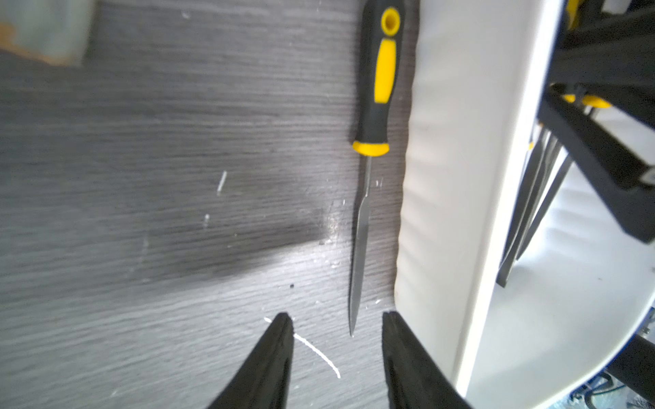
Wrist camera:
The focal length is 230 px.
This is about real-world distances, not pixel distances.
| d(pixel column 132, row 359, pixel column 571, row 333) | 0.27 m |
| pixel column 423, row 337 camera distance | 0.11 m |
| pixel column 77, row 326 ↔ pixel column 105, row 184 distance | 0.06 m |
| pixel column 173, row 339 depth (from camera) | 0.11 m |
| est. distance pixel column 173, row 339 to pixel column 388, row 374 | 0.10 m |
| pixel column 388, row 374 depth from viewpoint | 0.09 m |
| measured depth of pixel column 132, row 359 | 0.11 m |
